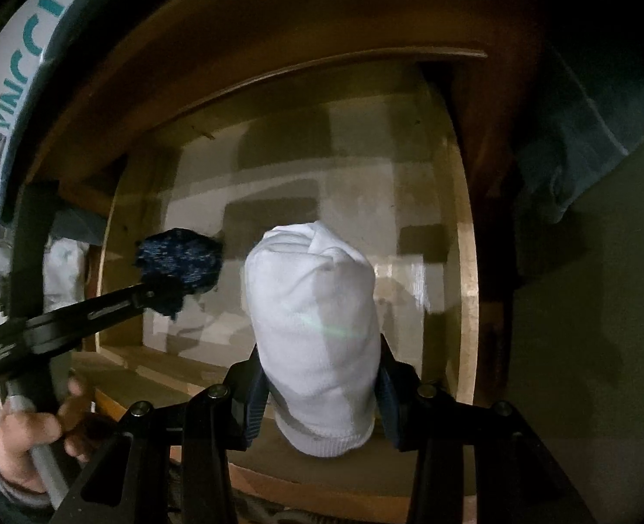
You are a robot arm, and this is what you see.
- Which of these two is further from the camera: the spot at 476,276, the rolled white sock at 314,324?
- The spot at 476,276.
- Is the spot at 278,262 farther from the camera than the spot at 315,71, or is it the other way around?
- The spot at 315,71.
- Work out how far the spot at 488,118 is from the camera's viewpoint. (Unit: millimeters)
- Approx. 114 mm.
